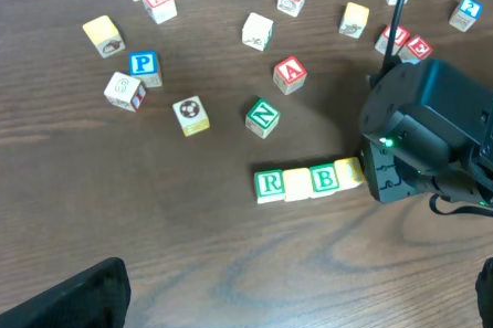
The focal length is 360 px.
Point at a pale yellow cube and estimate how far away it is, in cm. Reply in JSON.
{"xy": [349, 175], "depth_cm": 40.8}
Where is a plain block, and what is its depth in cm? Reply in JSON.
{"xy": [190, 112], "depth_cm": 40.0}
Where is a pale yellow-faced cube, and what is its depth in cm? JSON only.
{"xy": [355, 19], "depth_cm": 47.6}
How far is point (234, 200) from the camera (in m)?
0.409
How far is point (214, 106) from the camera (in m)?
0.439
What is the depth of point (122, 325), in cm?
9.5
